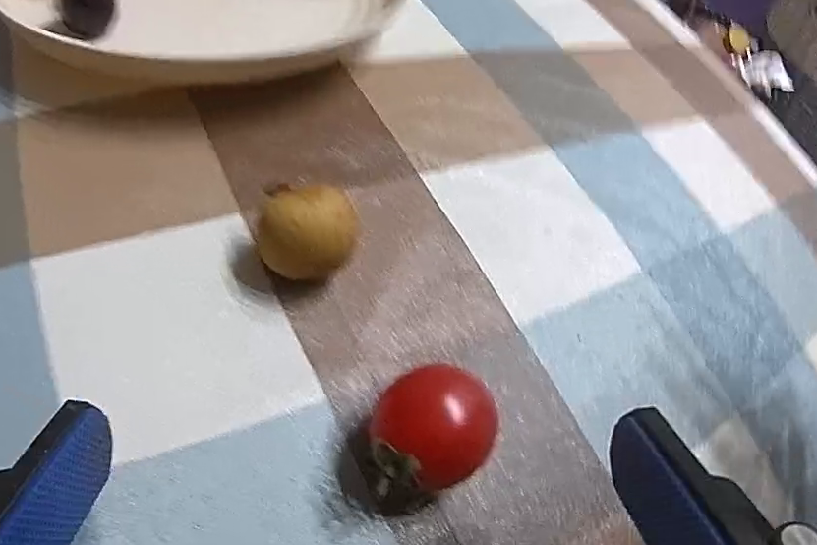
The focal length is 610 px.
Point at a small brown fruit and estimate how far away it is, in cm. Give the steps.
Position in the image: (306, 235)
Endpoints: (256, 232), (359, 232)
Size in the image = 359 − 256 = 103 px
Physical size ≈ 2.8 cm
Distance = focal length × physical size ÷ size in the image = 610 × 2.8 ÷ 103 = 16.6 cm
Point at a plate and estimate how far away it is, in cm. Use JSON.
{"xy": [197, 18], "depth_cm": 23.7}
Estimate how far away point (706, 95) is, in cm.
32.4
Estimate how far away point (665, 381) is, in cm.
18.1
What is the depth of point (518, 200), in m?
0.217
